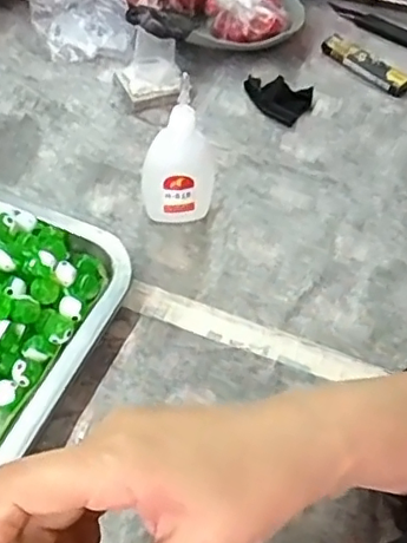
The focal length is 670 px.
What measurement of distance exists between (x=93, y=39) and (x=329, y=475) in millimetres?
404

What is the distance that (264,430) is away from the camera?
24.5 cm

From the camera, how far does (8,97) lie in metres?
0.492

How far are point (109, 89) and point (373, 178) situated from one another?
20.9 cm

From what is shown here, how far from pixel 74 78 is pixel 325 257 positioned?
243mm

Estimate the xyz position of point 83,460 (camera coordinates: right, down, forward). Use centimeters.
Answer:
(-3.9, 6.1, 21.6)

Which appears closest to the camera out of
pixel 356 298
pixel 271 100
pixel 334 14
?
pixel 356 298

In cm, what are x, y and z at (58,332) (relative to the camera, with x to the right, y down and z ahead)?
(-7.6, 3.2, 35.1)

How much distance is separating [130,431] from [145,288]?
0.178 m

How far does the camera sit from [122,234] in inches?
16.77

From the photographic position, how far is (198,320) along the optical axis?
1.287 ft

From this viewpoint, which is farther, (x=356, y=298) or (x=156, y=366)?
(x=356, y=298)

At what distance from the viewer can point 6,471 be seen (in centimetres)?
21.6

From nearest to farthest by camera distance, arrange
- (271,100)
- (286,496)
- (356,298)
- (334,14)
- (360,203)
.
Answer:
(286,496), (356,298), (360,203), (271,100), (334,14)

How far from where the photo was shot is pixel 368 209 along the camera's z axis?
0.458m

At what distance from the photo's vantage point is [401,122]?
518 millimetres

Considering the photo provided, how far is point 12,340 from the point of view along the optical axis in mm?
348

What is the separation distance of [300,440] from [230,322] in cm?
15.2

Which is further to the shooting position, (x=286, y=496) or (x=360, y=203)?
(x=360, y=203)

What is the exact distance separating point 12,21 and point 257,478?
0.453 metres

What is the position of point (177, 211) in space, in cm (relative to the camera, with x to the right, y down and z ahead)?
(-1.7, -3.8, 42.8)

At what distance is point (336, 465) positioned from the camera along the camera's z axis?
0.818 feet

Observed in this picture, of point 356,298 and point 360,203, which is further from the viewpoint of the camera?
point 360,203
